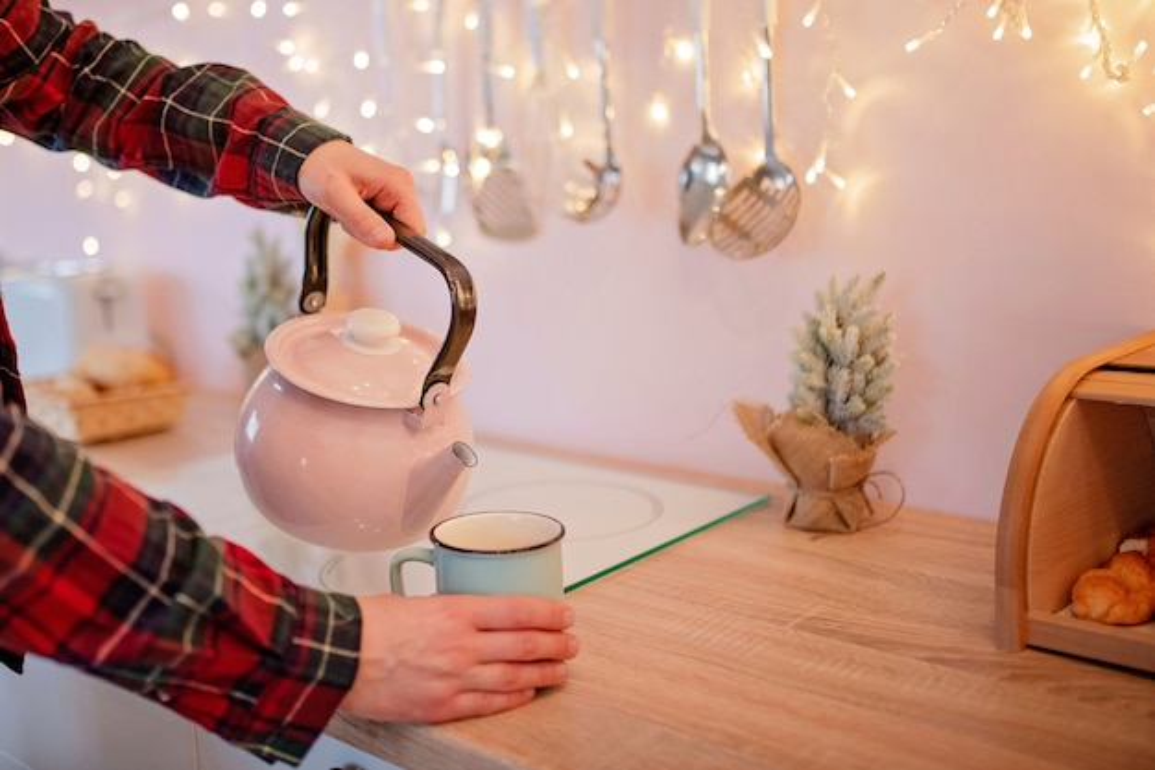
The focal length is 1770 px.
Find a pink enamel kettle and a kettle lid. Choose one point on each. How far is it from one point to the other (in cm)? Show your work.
Pink enamel kettle: at (360, 412), depth ≈ 121.9 cm
Kettle lid: at (358, 357), depth ≈ 124.8 cm
Offset in the image plane ≈ 3.9 cm
Depth offset = 124.8 - 121.9 = 2.9 cm
Straight-line distance = √(offset in the image plane² + depth offset²) = √(3.9² + 2.9²) = 4.9 cm
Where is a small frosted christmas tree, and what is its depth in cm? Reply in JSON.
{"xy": [833, 410], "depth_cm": 140.9}
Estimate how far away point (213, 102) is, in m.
1.360
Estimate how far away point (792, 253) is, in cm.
154.0
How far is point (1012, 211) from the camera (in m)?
1.405
